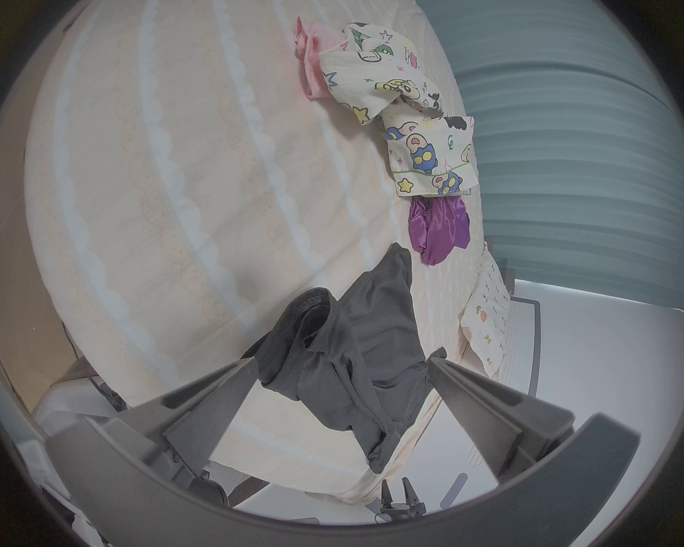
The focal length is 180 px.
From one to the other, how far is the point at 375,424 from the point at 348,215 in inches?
15.13

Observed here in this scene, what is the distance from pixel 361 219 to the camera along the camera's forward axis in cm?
21.8

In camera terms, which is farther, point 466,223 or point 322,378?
point 466,223

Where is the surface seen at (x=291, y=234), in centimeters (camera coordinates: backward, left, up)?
(-16.2, 4.4, 3.5)

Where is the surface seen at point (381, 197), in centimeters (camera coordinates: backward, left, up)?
(-23.9, -5.6, 10.5)

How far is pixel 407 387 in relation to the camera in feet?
1.28

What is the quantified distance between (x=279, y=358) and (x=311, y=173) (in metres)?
0.17

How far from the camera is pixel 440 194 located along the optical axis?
25.8 centimetres

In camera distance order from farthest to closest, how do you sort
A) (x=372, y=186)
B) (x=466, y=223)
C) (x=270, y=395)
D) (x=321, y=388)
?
(x=466, y=223), (x=372, y=186), (x=321, y=388), (x=270, y=395)

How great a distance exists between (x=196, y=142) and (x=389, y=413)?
533 mm

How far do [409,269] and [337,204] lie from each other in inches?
5.46

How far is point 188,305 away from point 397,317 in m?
0.27

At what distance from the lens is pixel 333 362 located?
7.52 inches

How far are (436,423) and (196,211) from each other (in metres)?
1.01

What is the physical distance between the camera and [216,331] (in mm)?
125

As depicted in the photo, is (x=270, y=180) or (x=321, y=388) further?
(x=321, y=388)

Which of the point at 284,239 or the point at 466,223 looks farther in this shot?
the point at 466,223

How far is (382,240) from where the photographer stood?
25.1 cm

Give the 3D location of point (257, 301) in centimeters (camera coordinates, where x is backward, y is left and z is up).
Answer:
(-14.7, 7.0, -2.3)

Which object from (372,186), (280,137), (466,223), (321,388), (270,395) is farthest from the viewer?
(466,223)

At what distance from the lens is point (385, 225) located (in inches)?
9.98

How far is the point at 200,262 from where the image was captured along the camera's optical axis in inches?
4.47

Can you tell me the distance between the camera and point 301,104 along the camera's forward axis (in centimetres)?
14.3
